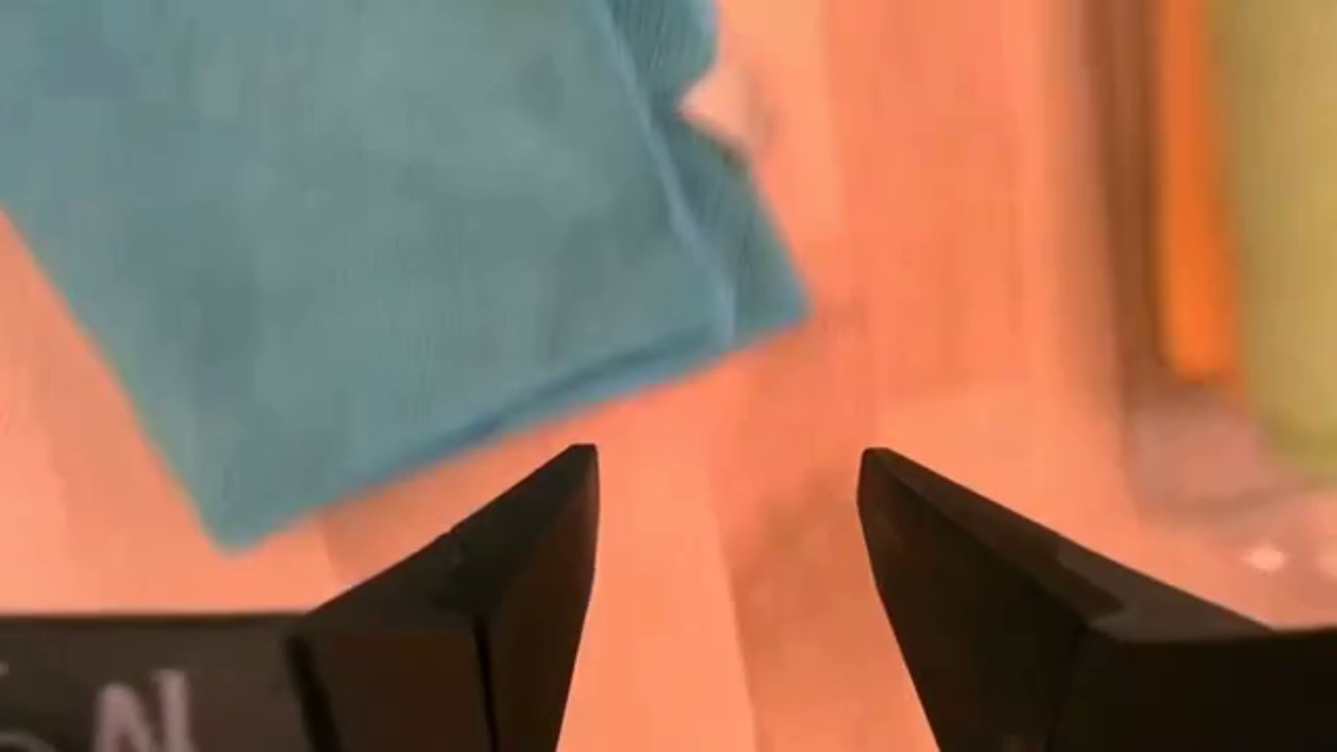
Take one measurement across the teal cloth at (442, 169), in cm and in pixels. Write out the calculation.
Real span ≈ 13.9 cm
Endpoints: (63, 293), (685, 91)
Span in pixels = √((685 - 63)² + (293 - 91)²) = 654 px
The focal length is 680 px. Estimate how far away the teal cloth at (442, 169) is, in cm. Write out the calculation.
Depth = focal length × real span / span in pixels = 680 × 13.9 / 654 = 14.5 cm
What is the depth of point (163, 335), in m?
0.14
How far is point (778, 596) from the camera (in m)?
0.18
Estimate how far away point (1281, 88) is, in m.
0.14
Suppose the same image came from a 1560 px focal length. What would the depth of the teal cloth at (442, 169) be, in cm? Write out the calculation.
Depth = focal length × real span / span in pixels = 1560 × 13.9 / 654 = 33.2 cm
